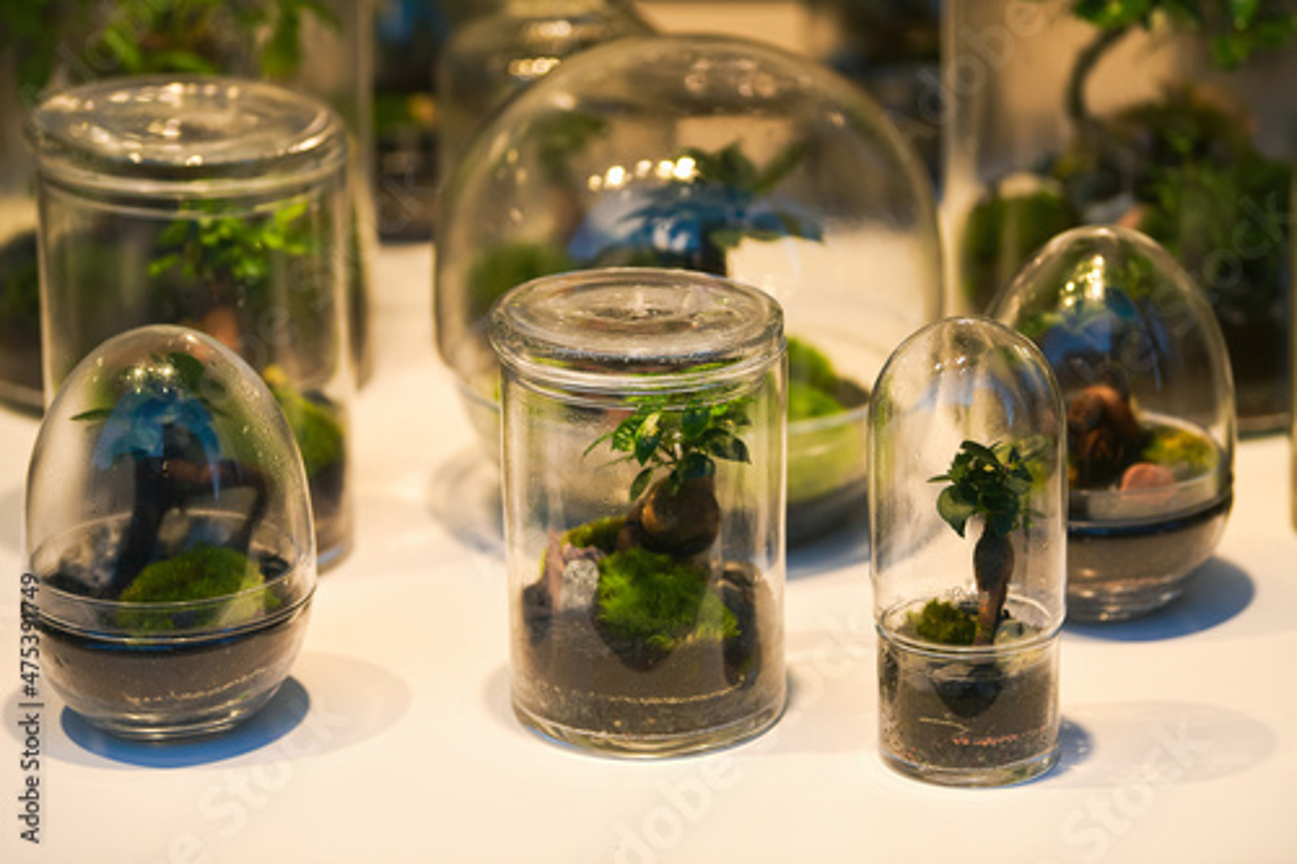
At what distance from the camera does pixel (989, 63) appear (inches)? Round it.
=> 57
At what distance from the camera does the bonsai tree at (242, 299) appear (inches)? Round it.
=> 51
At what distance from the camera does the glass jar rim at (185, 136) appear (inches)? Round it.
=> 50
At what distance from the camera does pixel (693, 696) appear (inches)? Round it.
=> 45
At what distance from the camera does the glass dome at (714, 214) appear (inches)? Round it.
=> 50
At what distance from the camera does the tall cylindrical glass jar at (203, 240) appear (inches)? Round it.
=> 50
